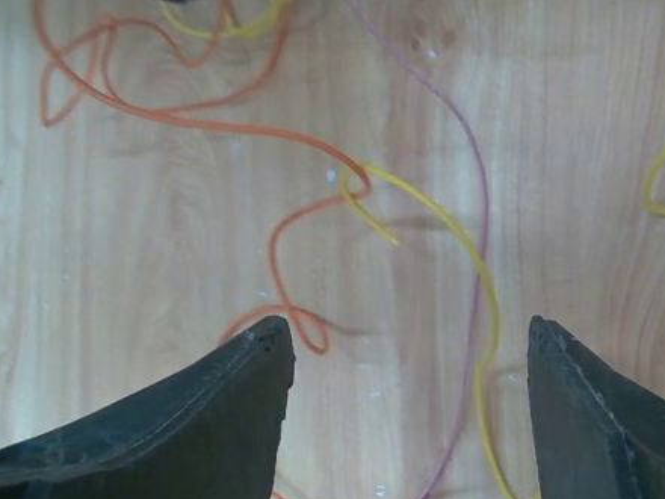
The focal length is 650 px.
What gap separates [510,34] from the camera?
19.6 centimetres

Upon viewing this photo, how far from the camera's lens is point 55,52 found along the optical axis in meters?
0.28

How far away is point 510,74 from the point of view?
195mm

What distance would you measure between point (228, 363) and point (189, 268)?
13.5 centimetres

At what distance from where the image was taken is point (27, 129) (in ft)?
0.95

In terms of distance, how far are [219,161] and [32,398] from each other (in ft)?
0.41

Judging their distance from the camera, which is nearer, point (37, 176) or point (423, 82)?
point (423, 82)

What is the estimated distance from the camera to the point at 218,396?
0.10 metres

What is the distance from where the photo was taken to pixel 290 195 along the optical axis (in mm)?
229

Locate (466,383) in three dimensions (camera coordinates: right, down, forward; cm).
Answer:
(4.1, 4.1, 19.5)

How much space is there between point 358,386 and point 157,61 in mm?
146

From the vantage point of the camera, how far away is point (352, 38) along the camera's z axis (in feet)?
0.73

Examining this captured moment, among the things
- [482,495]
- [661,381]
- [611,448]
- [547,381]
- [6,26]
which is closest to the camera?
[611,448]

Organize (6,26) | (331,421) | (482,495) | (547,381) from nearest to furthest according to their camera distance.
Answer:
(547,381), (482,495), (331,421), (6,26)

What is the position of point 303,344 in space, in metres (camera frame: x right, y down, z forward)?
(-0.009, 0.032, 0.223)

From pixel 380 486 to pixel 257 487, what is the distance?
9.2 cm

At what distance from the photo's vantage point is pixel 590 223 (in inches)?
7.12

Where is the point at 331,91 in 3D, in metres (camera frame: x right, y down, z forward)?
(0.001, -0.054, 0.224)

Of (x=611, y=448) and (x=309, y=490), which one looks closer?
(x=611, y=448)

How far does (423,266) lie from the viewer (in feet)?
0.67

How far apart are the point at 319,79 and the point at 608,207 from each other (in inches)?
4.20

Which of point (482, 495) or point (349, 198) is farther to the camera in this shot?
point (349, 198)

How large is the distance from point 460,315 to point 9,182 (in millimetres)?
203
